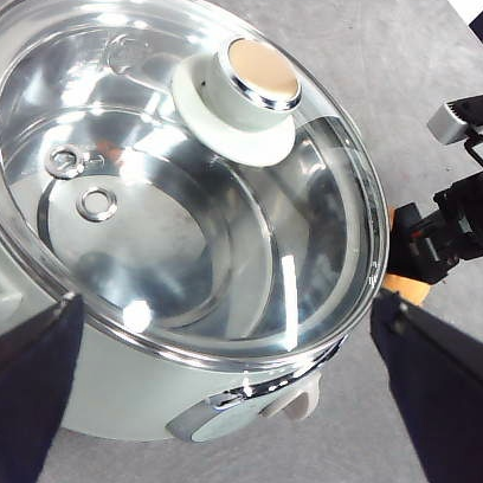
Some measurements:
Input: Align with the lid: left or right?
Output: Left.
Input: In the approach direction, what's the distance between the fingertips and the lid (cm)? Round it.
Output: Approx. 28 cm.
